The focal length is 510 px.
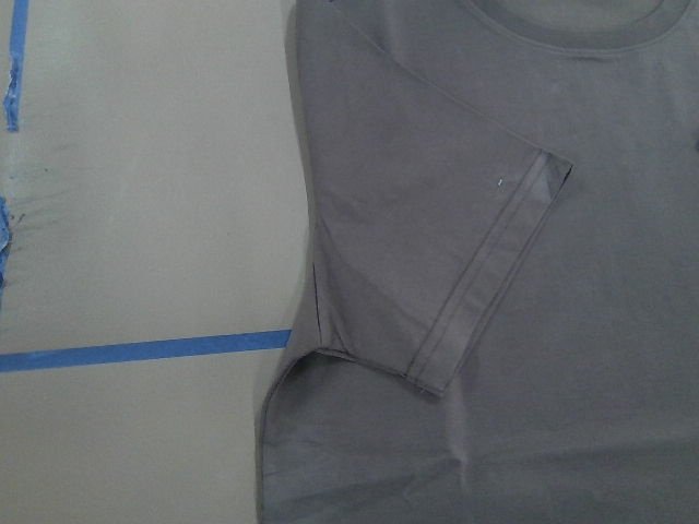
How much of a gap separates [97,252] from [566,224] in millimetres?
284

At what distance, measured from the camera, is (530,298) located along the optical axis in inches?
11.87

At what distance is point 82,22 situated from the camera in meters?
0.342

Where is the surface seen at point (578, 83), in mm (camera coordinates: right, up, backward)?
(155, 124, -345)

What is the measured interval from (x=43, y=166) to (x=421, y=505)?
29.9 cm

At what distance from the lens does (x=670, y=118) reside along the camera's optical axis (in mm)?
340

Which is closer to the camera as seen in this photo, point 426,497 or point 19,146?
point 426,497

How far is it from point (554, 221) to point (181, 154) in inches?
9.31

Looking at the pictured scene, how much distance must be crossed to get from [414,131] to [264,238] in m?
0.119

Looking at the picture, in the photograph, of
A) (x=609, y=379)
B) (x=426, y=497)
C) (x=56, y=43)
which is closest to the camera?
(x=426, y=497)

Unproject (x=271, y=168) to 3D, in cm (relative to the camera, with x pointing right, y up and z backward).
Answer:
(-4.9, 6.1, -31.9)

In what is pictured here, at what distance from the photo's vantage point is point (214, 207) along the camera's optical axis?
31.1 cm

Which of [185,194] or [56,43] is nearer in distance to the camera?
[185,194]

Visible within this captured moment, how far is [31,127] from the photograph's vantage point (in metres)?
0.320

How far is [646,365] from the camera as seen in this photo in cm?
29.4

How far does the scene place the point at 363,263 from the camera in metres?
0.304

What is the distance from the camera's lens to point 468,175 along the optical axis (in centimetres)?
32.2

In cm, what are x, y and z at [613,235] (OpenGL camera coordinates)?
(16.3, 1.8, -31.5)

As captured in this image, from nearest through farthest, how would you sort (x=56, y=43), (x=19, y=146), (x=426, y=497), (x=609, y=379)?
(x=426, y=497) → (x=609, y=379) → (x=19, y=146) → (x=56, y=43)

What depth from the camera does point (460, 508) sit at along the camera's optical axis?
10.62 inches

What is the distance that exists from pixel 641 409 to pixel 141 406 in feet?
0.916

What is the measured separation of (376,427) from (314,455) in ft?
0.121

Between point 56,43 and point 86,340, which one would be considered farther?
point 56,43
